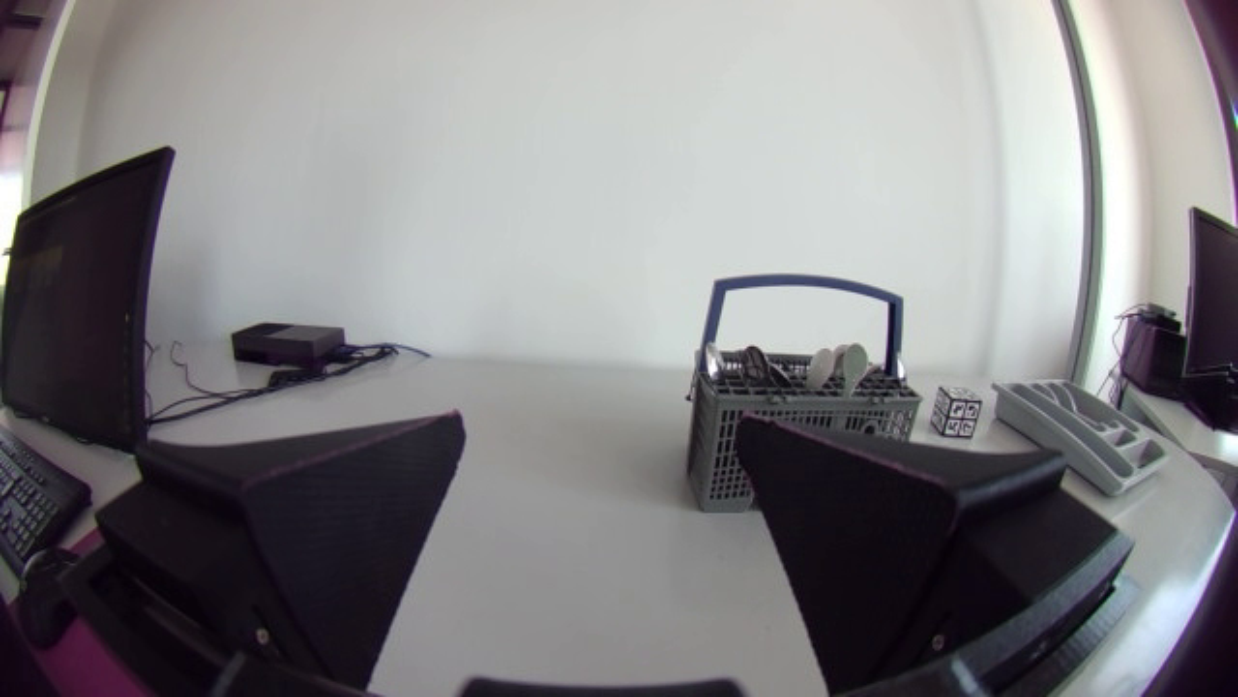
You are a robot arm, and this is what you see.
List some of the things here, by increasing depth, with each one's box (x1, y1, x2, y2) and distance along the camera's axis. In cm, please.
black and white cube: [930, 385, 983, 438]; 47.3 cm
black cable: [147, 343, 429, 426]; 73.7 cm

